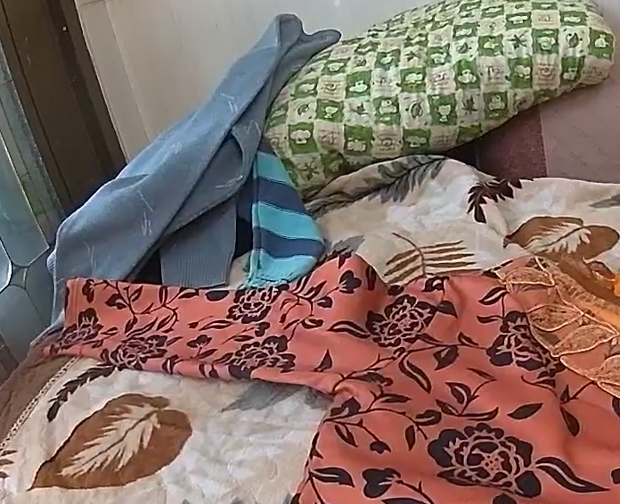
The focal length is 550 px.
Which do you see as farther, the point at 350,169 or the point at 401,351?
the point at 350,169

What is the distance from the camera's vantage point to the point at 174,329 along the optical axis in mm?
598

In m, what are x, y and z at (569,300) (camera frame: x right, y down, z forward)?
(0.234, 0.037, 0.456)

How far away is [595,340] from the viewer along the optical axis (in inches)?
15.92

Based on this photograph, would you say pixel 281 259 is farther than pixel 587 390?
Yes

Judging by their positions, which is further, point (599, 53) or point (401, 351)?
point (599, 53)

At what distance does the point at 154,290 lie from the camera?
65.5cm

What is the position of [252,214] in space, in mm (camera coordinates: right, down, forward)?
(-75, -50, 713)

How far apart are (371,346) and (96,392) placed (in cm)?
28.6

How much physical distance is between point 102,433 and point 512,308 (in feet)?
1.26

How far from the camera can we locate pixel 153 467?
0.41 m

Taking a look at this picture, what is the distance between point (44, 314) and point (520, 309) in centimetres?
100.0

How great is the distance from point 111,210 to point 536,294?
51.3cm

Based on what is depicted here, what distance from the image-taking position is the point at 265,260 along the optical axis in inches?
26.41

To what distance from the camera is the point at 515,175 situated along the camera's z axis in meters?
0.79

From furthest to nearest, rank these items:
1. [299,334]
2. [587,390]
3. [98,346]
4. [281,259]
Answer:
[281,259], [98,346], [299,334], [587,390]

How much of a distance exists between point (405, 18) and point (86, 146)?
2.561 ft

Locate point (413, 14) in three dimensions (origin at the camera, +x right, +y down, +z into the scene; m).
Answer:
(0.169, -0.433, 0.908)

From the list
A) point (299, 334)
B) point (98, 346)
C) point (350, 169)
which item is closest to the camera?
point (299, 334)

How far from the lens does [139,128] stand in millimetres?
1371

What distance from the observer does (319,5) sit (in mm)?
1091

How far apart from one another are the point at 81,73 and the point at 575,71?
1058 millimetres

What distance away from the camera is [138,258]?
0.68 meters
